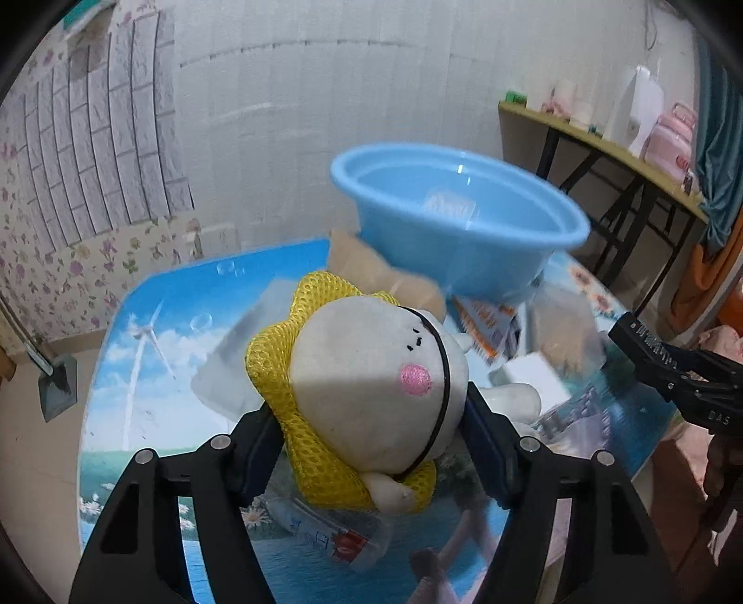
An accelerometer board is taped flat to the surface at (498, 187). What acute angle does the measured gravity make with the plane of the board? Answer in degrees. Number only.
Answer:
28
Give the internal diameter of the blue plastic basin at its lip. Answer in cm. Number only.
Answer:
23.9
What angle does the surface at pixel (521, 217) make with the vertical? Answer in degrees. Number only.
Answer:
21
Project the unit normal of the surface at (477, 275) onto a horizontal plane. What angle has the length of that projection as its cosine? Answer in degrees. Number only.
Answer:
15
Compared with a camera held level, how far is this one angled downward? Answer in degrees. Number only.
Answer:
42
